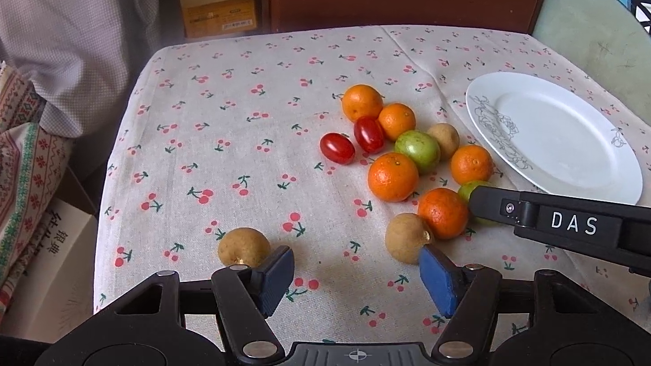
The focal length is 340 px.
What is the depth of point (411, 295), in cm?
17.4
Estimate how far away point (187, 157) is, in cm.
22.4
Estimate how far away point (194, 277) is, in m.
0.164
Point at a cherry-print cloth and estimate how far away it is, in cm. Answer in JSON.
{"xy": [225, 123], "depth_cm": 25.6}
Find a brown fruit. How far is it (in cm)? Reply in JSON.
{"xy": [407, 232], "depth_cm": 17.7}
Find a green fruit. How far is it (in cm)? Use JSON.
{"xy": [416, 145], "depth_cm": 22.3}
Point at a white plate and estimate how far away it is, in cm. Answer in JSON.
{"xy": [543, 129], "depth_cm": 29.4}
